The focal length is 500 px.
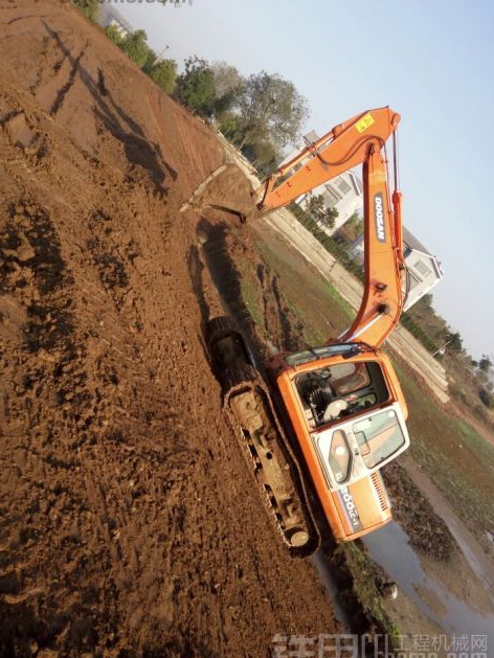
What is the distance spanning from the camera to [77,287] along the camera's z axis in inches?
239

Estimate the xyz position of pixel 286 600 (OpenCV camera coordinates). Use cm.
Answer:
(51, 356, 665)

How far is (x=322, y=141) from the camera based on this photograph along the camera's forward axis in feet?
32.1

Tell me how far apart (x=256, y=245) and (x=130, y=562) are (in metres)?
16.5

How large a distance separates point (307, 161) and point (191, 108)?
3062cm

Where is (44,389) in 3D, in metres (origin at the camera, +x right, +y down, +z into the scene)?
(-1.91, 0.57, 4.69)

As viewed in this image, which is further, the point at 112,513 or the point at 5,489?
the point at 112,513

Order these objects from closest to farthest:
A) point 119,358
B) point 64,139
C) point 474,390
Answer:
point 119,358, point 64,139, point 474,390

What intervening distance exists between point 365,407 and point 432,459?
12.8 metres

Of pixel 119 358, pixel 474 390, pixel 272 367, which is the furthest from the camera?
pixel 474 390

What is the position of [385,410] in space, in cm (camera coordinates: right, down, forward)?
(209, 123, 762)

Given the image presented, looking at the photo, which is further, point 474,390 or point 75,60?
point 474,390

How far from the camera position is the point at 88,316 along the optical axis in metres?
5.95

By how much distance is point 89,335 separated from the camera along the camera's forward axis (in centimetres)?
565

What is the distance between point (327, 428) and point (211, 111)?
1561 inches

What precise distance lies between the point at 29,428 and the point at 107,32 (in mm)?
32096

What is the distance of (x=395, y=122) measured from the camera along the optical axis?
1009 cm

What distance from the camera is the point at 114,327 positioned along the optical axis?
6379 millimetres

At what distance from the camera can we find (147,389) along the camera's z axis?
20.3 ft

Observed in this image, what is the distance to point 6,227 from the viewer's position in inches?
237

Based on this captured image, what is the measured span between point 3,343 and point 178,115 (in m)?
21.1

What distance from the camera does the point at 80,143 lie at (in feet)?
34.0
